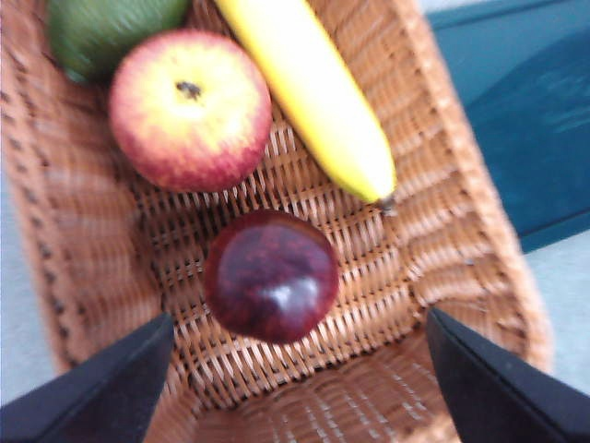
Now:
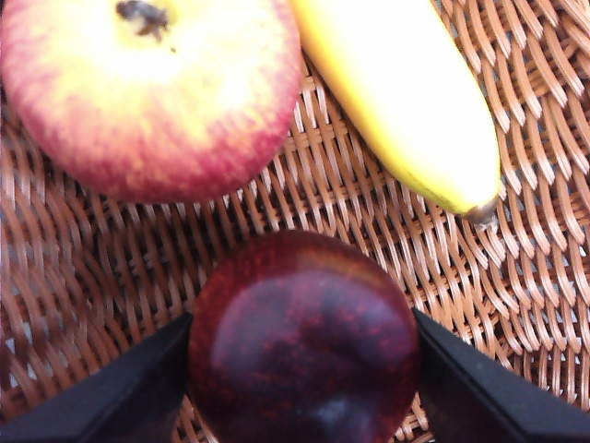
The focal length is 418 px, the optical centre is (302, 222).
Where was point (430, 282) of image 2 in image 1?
[363, 256]
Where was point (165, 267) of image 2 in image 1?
[186, 239]
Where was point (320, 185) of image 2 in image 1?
[288, 189]
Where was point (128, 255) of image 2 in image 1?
[162, 230]
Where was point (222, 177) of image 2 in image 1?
[224, 171]
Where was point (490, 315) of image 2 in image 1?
[404, 280]
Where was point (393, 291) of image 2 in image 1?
[319, 237]
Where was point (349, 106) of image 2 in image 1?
[304, 138]
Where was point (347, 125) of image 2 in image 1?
[306, 152]
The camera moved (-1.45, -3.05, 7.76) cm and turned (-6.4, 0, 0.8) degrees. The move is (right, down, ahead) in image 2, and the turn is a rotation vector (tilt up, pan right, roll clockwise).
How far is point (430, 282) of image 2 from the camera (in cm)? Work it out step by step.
Same point in image 1: (363, 256)
Lens distortion: small
With the camera's turn undone = (363, 256) rotated by (6.4, 0, -0.8) degrees = (363, 208)
Shift in y = 208 - 282 = -74 px
Pixels from centre = 208 - 222 = -14 px
Depth = (focal length * move down - pixels from centre * move ahead) / shift = (418 * (-3.05) - (-14) * 7.76) / (-74) = (-1274.9 - (-108.64)) / (-74) = -1166.26 / (-74) = 15.8 cm
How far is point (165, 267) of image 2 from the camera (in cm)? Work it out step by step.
Same point in image 1: (186, 239)
Lens distortion: small
With the camera's turn undone = (186, 239) rotated by (6.4, 0, -0.8) degrees = (186, 194)
Shift in y = 194 - 267 = -73 px
Pixels from centre = 194 - 222 = -28 px
Depth = (focal length * move down - pixels from centre * move ahead) / shift = (418 * (-3.05) - (-28) * 7.76) / (-73) = (-1274.9 - (-217.28)) / (-73) = -1057.62 / (-73) = 14.5 cm
